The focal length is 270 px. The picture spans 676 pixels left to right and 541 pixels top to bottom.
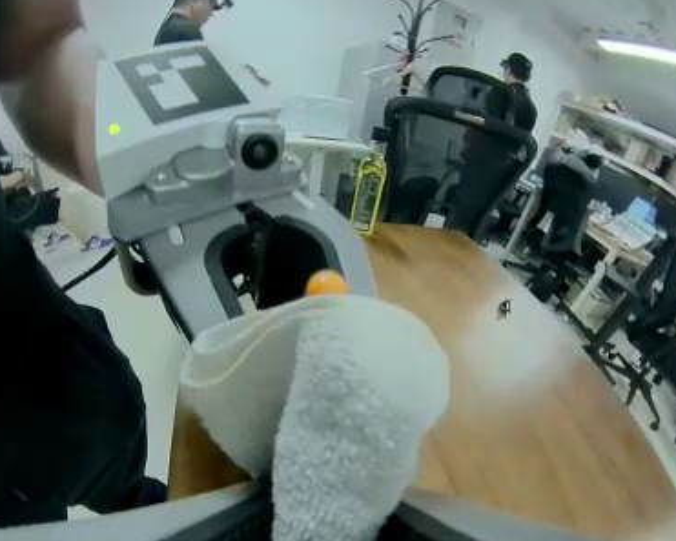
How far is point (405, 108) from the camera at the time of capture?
0.866 m

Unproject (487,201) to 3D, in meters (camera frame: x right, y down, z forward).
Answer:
(0.548, -0.275, 0.983)

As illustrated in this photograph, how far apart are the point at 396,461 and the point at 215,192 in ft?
0.416

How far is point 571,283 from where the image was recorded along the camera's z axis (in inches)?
83.60

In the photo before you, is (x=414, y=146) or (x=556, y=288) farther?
(x=556, y=288)

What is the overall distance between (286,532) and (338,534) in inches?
0.71

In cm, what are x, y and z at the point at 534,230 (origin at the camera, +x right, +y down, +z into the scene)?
(157.1, -39.1, 202.2)

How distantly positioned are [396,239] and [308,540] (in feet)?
1.852

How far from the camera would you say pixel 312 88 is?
2.322m

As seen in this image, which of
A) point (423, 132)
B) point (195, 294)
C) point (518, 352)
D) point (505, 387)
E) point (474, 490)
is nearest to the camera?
point (195, 294)

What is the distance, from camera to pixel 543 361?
331 mm

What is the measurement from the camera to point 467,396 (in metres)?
0.261

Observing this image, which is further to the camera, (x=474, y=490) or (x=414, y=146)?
(x=414, y=146)

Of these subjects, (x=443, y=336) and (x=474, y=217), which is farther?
(x=474, y=217)

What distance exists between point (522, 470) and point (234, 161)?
0.328 meters

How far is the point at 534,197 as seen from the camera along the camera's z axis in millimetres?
2067

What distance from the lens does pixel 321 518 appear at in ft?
0.219

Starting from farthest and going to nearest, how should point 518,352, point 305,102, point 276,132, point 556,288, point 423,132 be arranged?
point 556,288 → point 305,102 → point 423,132 → point 518,352 → point 276,132

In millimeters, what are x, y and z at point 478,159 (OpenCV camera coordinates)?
(473, -397, 904)

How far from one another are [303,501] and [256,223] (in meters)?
0.124

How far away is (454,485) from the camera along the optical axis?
174 mm

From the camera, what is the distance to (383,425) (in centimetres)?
7.5

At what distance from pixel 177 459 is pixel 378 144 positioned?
1.813 ft
